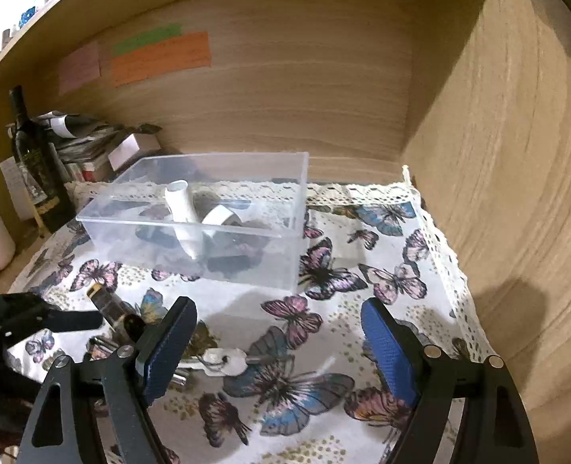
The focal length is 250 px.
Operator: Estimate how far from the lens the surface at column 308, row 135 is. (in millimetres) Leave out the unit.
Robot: 380
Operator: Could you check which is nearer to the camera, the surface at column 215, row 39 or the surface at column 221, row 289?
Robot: surface at column 221, row 289
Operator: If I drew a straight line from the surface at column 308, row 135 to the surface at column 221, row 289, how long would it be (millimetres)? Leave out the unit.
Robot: 279
